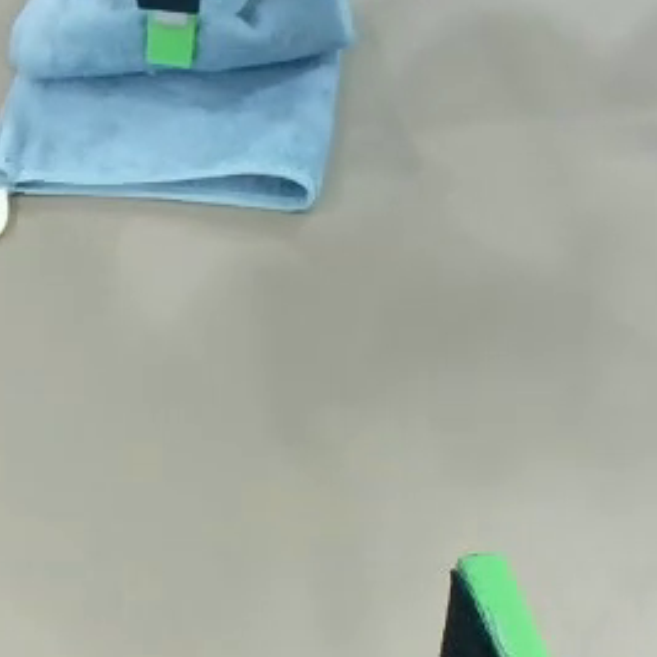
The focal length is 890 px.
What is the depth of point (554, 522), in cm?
34.1
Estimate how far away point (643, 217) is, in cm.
42.4
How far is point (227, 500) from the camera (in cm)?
35.0
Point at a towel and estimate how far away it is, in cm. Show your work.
Position in the image: (232, 129)
Endpoints: (5, 101), (335, 87)
Span in the image = √((335 − 5)² + (101 − 87)²) = 330 px
Real span ≈ 17.9 cm
Depth = focal length × real span / span in the image = 890 × 17.9 / 330 = 48.3 cm
